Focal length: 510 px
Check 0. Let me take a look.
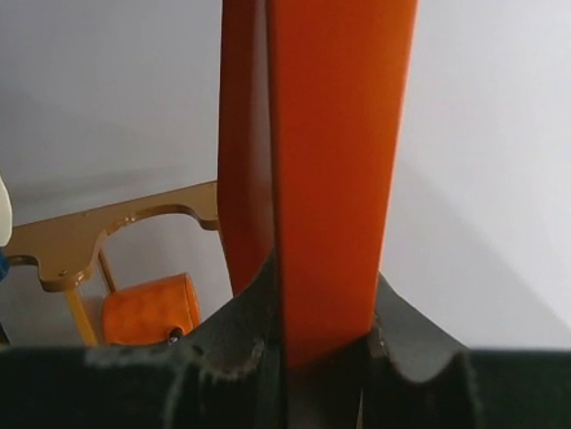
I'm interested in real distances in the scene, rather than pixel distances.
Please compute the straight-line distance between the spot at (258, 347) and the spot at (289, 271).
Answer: The actual distance between the spot at (258, 347) and the spot at (289, 271) is close to 1.2 centimetres.
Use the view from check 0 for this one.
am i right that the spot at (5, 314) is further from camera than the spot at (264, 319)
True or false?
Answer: true
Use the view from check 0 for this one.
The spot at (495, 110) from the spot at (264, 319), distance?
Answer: Straight-line distance, the spot at (495, 110) to the spot at (264, 319): 67.5 centimetres.
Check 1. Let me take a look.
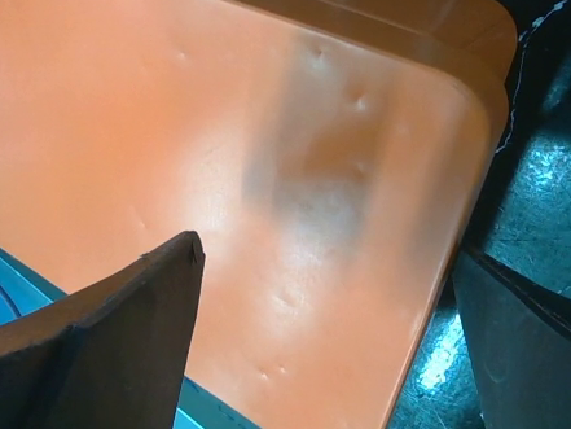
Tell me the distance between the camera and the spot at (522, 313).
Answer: In this image, the depth of the spot at (522, 313) is roughly 9.2 centimetres.
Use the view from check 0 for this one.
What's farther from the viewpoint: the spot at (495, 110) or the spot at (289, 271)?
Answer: Seen from the camera, of the spot at (495, 110) and the spot at (289, 271) the further one is the spot at (495, 110).
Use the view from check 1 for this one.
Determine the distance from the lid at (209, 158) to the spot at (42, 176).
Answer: The actual distance between the lid at (209, 158) and the spot at (42, 176) is close to 11.3 centimetres.
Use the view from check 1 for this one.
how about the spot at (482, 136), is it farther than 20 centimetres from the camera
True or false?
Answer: false
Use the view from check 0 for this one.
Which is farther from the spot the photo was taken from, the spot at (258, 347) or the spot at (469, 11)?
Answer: Comparing how far the spot at (258, 347) and the spot at (469, 11) are from the camera, the farther is the spot at (469, 11).
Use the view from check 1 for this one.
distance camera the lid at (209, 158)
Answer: The range from the camera to the lid at (209, 158) is 16.6 centimetres.
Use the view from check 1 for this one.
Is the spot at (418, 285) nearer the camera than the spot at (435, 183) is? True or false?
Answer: false
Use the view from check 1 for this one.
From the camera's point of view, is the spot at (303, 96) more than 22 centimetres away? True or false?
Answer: false
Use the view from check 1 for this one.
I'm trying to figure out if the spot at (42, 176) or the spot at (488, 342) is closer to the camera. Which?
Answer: Checking the spot at (42, 176) against the spot at (488, 342), the one with less depth is the spot at (488, 342).
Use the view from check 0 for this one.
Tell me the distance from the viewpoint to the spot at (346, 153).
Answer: Relative to the camera, the spot at (346, 153) sits at a depth of 6.9 centimetres.
